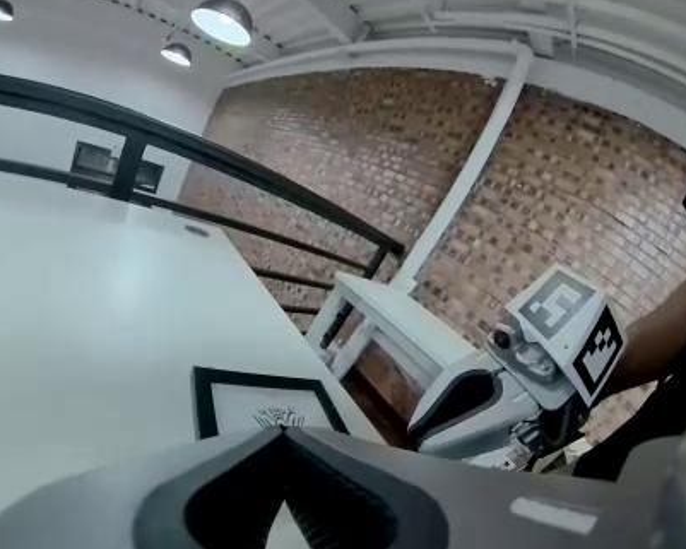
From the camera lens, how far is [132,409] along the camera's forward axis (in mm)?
134

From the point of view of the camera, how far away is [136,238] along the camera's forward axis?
0.369 m

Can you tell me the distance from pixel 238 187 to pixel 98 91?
320.6cm

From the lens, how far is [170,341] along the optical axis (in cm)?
22.1

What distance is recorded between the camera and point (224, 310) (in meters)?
0.336

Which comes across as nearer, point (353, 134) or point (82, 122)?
point (82, 122)

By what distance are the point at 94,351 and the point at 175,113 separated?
5.572m

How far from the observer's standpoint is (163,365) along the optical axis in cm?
19.0

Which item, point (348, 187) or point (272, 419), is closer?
point (272, 419)

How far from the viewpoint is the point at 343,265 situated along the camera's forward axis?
2.061m

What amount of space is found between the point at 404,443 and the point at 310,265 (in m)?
1.567

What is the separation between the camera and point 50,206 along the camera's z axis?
0.926ft

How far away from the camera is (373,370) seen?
173.2 cm

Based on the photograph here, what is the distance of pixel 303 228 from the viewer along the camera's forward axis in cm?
239.5

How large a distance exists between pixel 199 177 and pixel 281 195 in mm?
4569

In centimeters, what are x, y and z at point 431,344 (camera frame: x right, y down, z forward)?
(28.2, 21.2, 79.0)

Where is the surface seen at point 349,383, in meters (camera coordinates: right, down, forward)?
(0.068, 0.771, 1.743)

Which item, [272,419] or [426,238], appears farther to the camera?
[426,238]

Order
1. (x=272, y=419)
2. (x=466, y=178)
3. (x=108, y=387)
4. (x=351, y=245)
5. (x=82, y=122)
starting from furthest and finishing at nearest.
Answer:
(x=351, y=245), (x=466, y=178), (x=82, y=122), (x=272, y=419), (x=108, y=387)

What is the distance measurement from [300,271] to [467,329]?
1.461 metres

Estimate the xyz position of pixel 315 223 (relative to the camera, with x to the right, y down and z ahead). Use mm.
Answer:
(-238, -466, 2318)

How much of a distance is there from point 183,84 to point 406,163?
458.9 cm

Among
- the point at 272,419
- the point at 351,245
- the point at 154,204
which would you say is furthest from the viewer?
the point at 351,245
